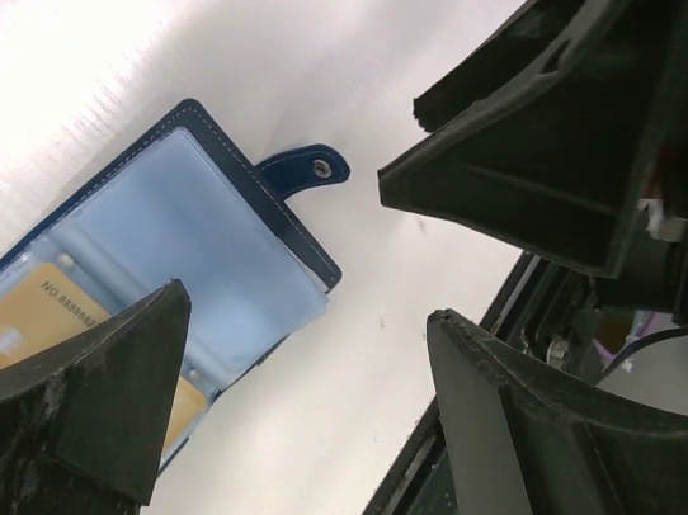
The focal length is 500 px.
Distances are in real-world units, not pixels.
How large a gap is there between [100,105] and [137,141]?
1.8 centimetres

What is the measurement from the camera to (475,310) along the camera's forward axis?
330mm

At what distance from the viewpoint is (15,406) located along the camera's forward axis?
7.1 centimetres

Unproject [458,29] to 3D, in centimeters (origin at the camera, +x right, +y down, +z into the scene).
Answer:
(6.9, -13.8, 30.2)

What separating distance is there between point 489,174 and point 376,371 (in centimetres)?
15.8

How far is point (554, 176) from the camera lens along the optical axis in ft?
0.467

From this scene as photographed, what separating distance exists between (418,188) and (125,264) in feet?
0.362

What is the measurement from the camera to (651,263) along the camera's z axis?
0.357 m

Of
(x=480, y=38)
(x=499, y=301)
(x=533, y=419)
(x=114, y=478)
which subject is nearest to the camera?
(x=533, y=419)

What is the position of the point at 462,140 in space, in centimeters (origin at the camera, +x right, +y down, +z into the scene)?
(3.5, -3.5, 14.8)

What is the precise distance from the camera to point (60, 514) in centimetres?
7.8

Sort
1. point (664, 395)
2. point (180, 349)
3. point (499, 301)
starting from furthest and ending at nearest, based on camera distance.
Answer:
point (664, 395) → point (499, 301) → point (180, 349)

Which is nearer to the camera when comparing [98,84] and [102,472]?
[102,472]

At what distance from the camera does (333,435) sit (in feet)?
0.865

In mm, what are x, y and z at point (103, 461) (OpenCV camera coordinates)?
(-46, 39, 93)

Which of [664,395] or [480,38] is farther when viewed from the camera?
[664,395]

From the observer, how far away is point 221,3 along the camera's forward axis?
211 mm

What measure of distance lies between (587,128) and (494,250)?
215 mm

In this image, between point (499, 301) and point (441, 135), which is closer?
point (441, 135)

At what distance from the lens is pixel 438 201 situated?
16.8 centimetres

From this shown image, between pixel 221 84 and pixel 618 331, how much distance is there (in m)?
0.406

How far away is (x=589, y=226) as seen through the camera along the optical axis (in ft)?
0.481
